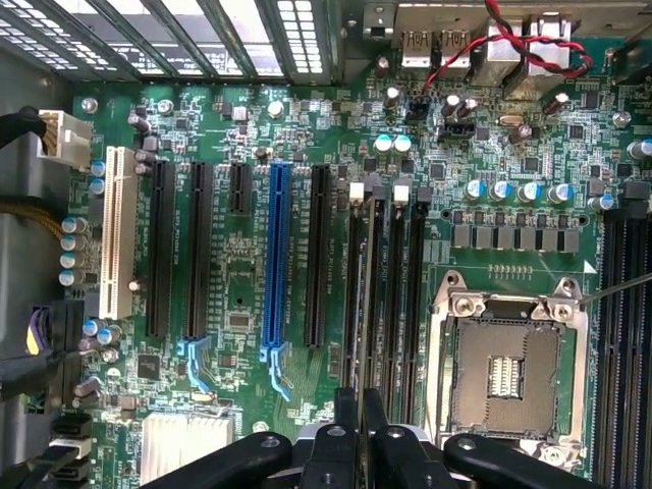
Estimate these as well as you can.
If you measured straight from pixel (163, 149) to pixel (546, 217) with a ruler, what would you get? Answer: 198 mm
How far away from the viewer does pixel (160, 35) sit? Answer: 165 mm
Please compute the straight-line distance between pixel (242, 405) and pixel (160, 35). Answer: 178 mm
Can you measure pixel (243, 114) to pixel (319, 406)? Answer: 156 mm
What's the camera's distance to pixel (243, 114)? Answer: 207 mm
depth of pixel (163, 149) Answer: 209 mm
